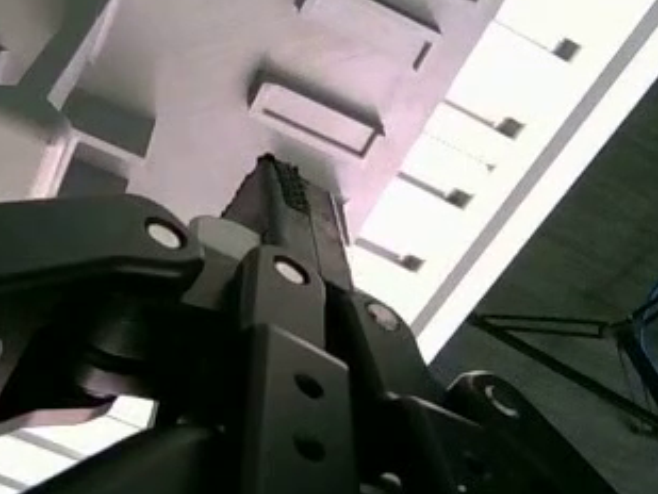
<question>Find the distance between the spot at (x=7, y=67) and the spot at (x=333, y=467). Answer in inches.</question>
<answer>12.4 inches</answer>
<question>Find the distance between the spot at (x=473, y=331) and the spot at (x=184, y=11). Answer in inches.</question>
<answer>46.3 inches</answer>
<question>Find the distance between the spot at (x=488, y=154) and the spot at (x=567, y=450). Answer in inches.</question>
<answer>11.3 inches</answer>
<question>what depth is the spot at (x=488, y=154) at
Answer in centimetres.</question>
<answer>39.4 centimetres</answer>
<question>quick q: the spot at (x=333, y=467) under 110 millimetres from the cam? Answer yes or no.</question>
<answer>yes</answer>
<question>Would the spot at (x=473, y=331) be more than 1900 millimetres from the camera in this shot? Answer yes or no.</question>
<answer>no</answer>
